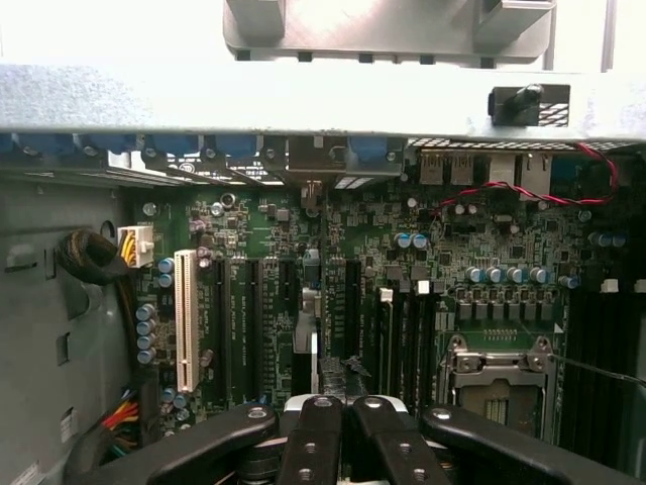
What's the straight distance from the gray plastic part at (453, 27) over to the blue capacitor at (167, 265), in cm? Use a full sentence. The vector from the gray plastic part at (453, 27) to the blue capacitor at (167, 265) has a length of 23.5 cm.
